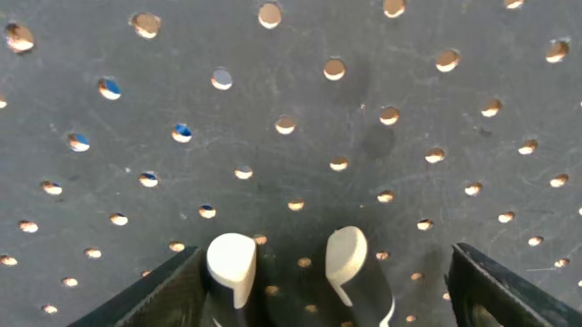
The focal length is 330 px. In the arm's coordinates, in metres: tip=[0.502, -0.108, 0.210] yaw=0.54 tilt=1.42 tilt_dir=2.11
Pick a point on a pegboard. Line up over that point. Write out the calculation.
Pegboard: pixel (277, 101)
Going straight down, the gripper lands at: (320, 266)
Error right in the image ≈ -0.010 m
Error up in the image ≈ 0.013 m
Image right, in the arm's axes = (cos(yaw), sin(yaw)) = (cos(0.54), sin(0.54)) = (0.858, 0.514)
Image up, in the arm's axes = (-sin(yaw), cos(yaw)) = (-0.514, 0.858)
Move = error right · image right + error up · image up = -0.010 · (0.858, 0.514) + 0.013 · (-0.514, 0.858) = (-0.015, 0.006) m
New position = tip + move = (0.502, -0.108) + (-0.015, 0.006) = (0.487, -0.102) m
Distance to move = √((-0.015)² + 0.006²) = 0.016 m
Lined up before moving (within 0.02 m)? 0.016 < 0.02, so yes
